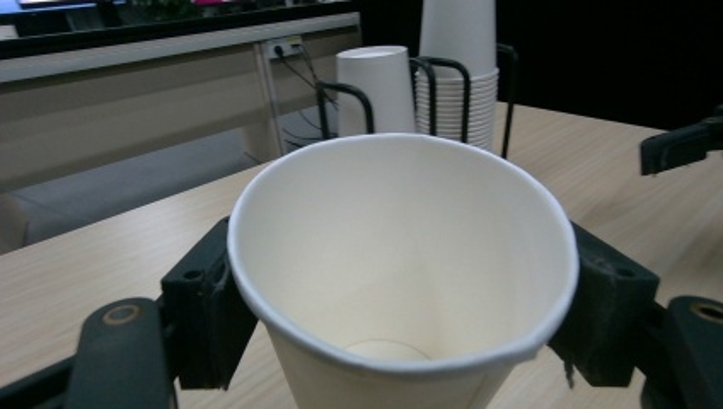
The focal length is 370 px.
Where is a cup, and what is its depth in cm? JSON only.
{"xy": [401, 256], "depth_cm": 10.8}
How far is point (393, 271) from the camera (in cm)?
11.3
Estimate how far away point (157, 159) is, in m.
2.338
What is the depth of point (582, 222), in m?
0.309
